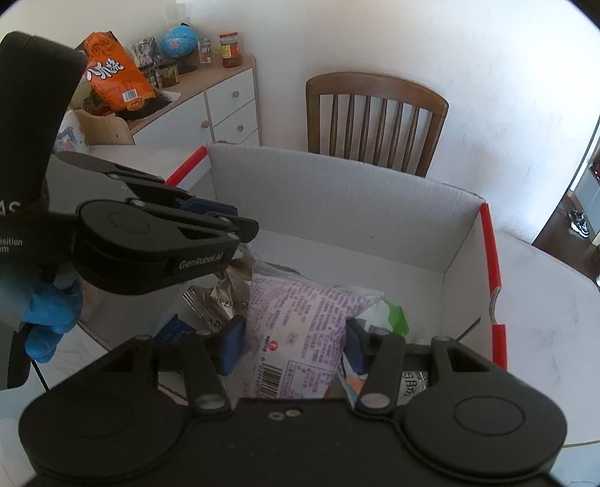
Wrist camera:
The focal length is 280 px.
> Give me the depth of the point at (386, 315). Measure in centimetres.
20.0
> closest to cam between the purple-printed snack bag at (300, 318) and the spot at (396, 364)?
spot at (396, 364)
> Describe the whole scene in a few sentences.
A black gripper with blue pads holds a white and purple printed packet over an open white box with red edges, which has other packets inside and sits on a pale table. Another black gripper reaches in from the left, with a blue-gloved hand near it. Behind the table are a wooden chair, a white wall, and a cabinet with an orange bag, a blue globe and a jar on top.
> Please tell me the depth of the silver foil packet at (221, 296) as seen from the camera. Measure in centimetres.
22.5
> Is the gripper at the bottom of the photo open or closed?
It is partly open, with its blue pads closed around a packet.
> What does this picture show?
It shows a black gripper holding a printed packet at an open white box of packets on a pale table, with a second gripper at the left.
